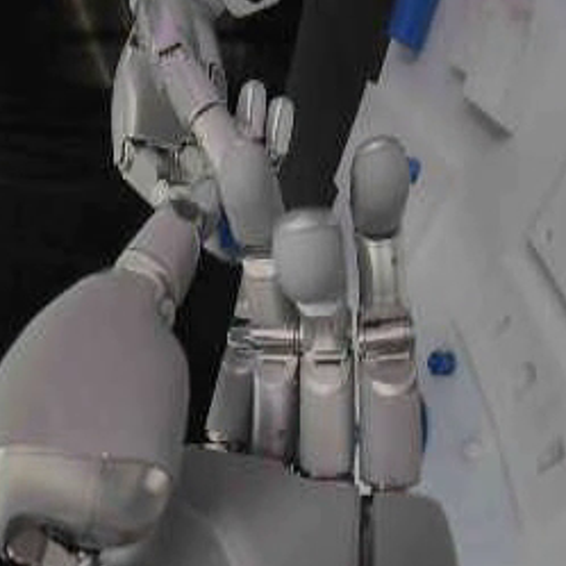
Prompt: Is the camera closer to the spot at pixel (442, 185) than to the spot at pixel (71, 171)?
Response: Yes

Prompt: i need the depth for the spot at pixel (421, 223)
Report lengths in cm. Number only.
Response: 22.9

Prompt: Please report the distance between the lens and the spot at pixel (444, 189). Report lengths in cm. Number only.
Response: 21.0

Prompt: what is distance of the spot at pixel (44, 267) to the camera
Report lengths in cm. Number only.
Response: 63.8

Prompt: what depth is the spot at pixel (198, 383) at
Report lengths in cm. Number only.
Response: 62.5

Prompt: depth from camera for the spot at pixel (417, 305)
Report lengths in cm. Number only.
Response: 24.2

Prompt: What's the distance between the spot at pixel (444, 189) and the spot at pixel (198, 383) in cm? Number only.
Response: 55.6

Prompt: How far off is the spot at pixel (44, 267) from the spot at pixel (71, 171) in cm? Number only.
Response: 40.9

